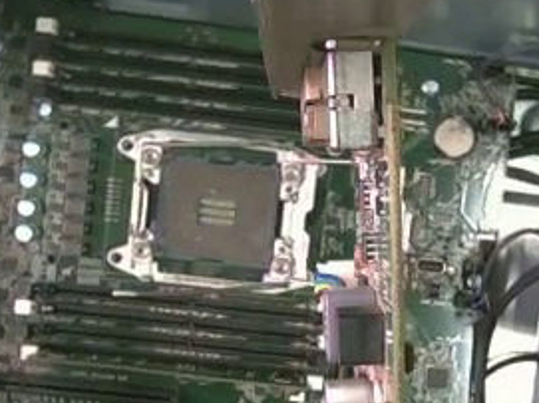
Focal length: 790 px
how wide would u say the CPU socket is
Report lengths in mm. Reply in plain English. The width across the CPU socket works out to 86 mm.
